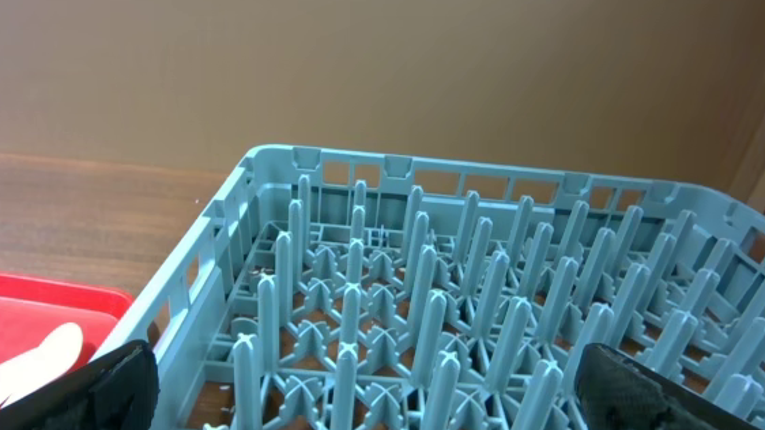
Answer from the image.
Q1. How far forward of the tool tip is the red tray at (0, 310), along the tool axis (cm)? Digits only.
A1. 20.2

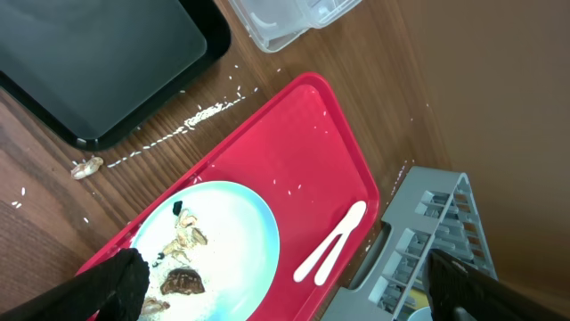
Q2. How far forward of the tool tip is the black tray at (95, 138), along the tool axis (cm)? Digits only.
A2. 17.6

